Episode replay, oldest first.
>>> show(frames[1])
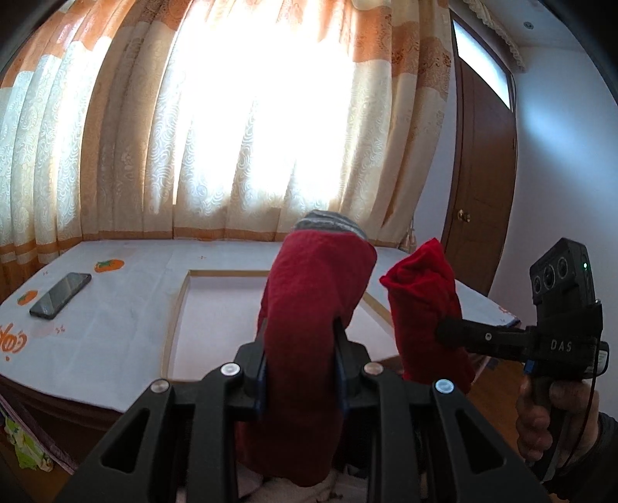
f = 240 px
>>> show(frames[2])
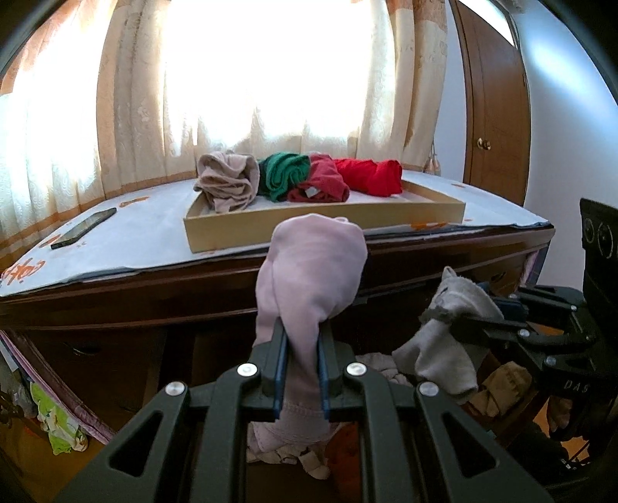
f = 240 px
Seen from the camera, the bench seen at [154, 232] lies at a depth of 9.1 inches.
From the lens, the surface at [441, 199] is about 10.8 inches away.
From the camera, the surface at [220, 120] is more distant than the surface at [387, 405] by 18.8 inches.
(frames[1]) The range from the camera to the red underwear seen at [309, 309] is 4.3 inches.
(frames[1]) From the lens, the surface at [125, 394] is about 5.9 inches away.
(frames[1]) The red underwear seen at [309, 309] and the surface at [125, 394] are 7.8 inches apart.
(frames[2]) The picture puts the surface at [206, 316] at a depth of 7.4 inches.
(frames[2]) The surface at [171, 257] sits 7.0 inches from the camera.
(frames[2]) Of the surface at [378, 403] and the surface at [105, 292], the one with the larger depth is the surface at [105, 292].
